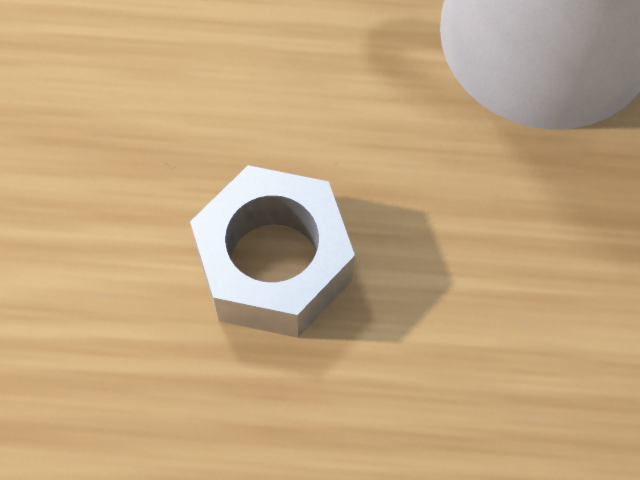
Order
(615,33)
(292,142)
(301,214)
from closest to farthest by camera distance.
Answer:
1. (615,33)
2. (301,214)
3. (292,142)

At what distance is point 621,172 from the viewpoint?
341 mm

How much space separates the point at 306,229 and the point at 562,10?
0.09m

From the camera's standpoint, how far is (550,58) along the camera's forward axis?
0.31 metres

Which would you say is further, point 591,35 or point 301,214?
point 301,214

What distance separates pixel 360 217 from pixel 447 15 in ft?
0.21

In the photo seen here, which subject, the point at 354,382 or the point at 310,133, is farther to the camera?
the point at 310,133

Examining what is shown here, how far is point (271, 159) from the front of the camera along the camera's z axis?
1.119ft

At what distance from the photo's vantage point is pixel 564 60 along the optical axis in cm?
31.0

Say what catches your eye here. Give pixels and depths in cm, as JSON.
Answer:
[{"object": "nut", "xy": [273, 207], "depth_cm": 32.2}]

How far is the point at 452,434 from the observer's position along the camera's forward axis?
312 millimetres

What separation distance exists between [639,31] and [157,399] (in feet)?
0.52

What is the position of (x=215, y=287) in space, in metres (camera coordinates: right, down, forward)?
(-0.027, 0.012, 0.305)

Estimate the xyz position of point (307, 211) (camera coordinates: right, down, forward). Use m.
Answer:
(-0.003, -0.008, 0.314)

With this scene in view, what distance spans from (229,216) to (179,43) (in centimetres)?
7.1

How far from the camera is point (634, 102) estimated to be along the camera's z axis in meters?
0.35

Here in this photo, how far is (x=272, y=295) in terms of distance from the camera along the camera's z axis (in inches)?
11.98

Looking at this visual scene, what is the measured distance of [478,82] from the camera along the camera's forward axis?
0.34 m
